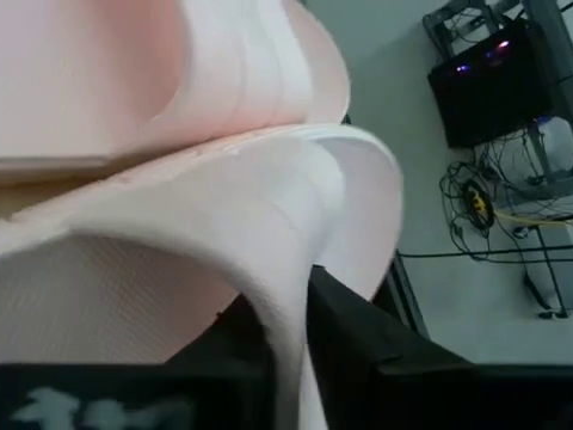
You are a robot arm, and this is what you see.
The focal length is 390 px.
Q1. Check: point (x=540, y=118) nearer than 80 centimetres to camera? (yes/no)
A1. no

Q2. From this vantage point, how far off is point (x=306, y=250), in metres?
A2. 0.097

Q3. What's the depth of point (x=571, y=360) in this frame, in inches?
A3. 94.1

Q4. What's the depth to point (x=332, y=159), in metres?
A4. 0.134

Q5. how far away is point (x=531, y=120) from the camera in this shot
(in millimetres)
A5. 1921

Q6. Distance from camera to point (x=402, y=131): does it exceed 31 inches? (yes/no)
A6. yes

